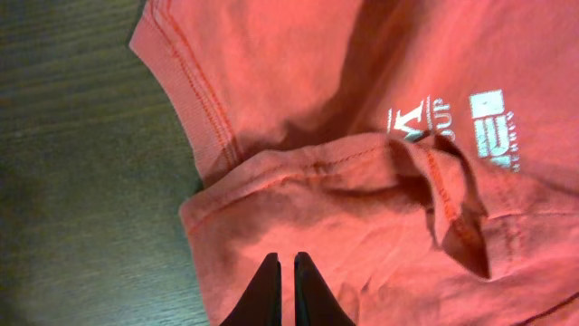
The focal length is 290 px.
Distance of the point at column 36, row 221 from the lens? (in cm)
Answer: 15.0 centimeters
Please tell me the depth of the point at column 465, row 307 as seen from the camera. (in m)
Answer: 0.142 meters
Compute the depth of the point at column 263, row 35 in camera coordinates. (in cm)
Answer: 13.7 centimeters
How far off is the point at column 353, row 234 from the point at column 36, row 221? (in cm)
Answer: 16.1 centimeters
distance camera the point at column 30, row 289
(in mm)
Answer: 153 millimeters
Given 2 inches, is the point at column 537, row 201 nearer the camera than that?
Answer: no
